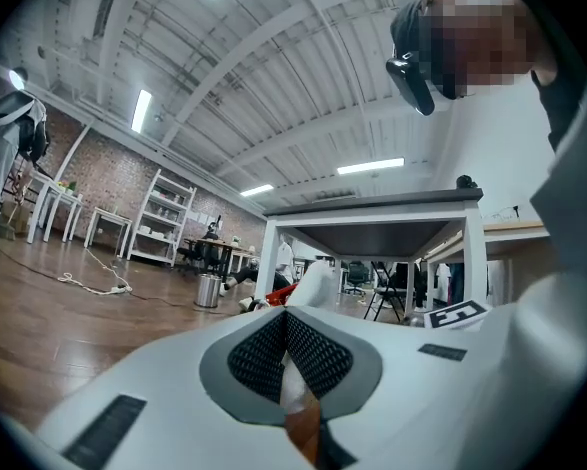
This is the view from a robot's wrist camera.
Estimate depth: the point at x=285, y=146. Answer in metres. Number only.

2.629

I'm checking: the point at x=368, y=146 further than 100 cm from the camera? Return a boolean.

True

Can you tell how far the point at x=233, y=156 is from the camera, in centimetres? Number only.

339.5

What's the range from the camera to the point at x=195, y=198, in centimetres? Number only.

373.8

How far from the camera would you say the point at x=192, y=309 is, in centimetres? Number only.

108.4

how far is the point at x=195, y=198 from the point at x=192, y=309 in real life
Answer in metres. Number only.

3.683

